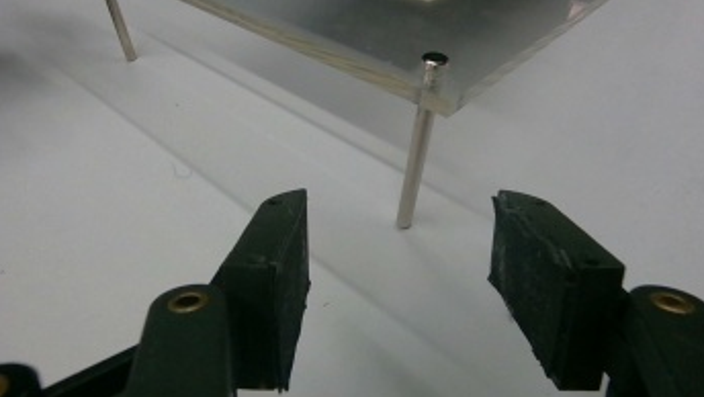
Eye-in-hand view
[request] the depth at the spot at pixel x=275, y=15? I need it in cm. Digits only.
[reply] 15.8
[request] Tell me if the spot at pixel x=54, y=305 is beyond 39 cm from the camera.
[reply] no
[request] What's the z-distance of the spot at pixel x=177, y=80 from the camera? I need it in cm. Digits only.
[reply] 25.3
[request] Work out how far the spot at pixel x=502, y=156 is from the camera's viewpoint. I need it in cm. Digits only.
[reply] 19.4
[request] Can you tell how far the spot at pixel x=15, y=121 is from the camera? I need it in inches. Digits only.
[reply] 9.5
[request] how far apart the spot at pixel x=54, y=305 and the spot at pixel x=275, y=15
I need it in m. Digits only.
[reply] 0.134
